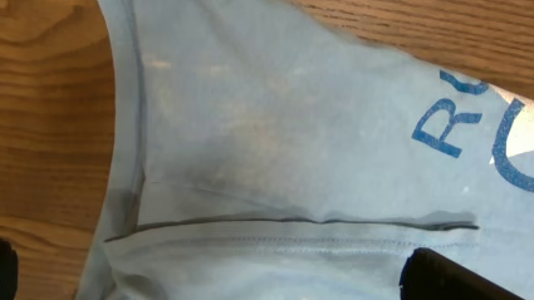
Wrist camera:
the light blue T-shirt @ [318, 155] forward distance from tips along the tool axis: 11 cm
L/R offset from the fingertips to the light blue T-shirt @ [318, 155]: right 6 cm
